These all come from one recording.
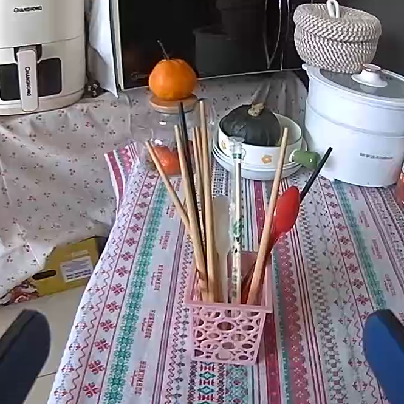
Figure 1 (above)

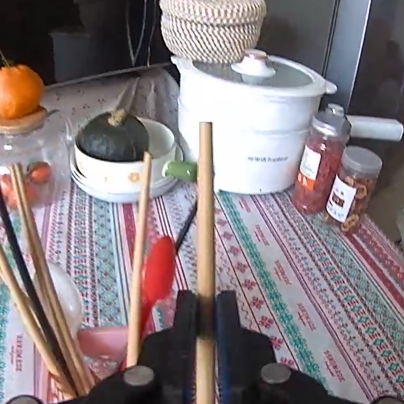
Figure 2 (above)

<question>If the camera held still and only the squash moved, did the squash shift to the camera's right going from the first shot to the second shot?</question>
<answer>no</answer>
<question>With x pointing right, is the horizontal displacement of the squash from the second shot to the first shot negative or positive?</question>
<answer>positive</answer>
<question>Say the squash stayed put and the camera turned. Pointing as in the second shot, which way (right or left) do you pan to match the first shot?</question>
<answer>left</answer>
